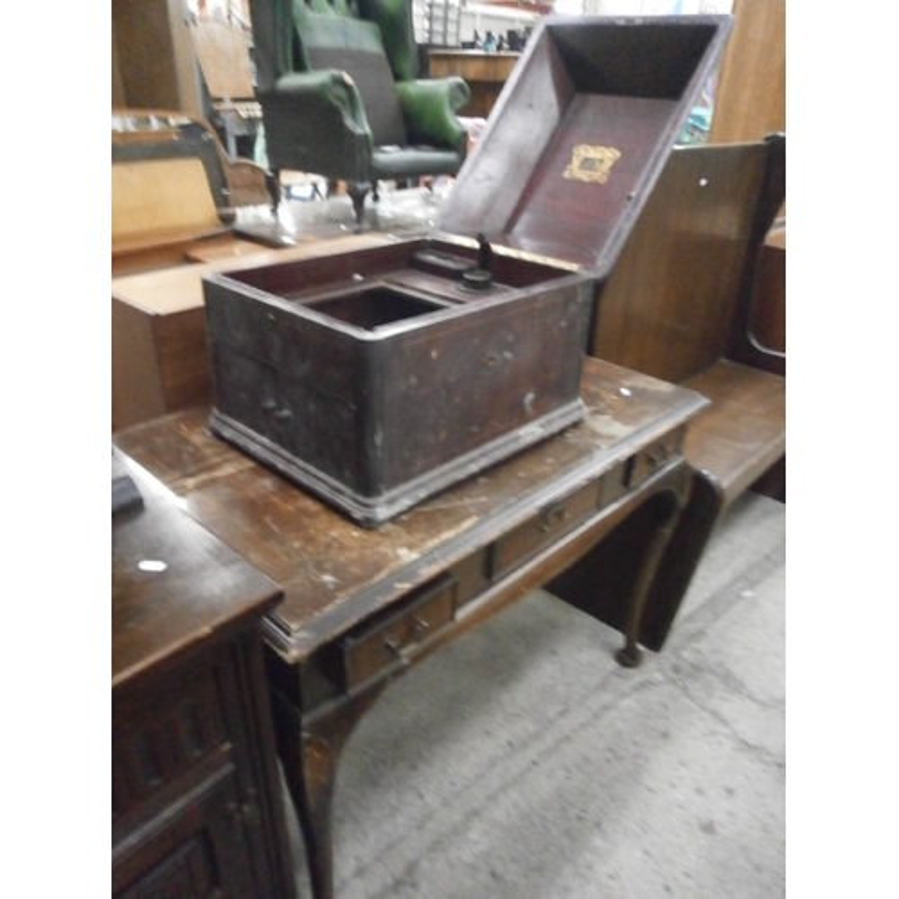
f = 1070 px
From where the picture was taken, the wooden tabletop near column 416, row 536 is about 123.8 cm away.
